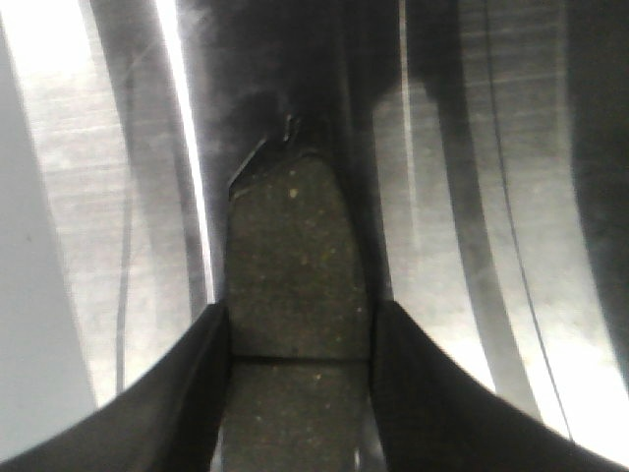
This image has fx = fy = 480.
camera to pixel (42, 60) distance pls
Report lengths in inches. 4.7
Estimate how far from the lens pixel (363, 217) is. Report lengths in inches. 5.1
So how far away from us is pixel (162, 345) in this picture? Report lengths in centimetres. 13.7
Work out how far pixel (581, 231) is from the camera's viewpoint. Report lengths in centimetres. 13.2
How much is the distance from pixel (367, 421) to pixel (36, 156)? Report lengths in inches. 4.3
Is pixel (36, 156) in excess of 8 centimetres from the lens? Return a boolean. True
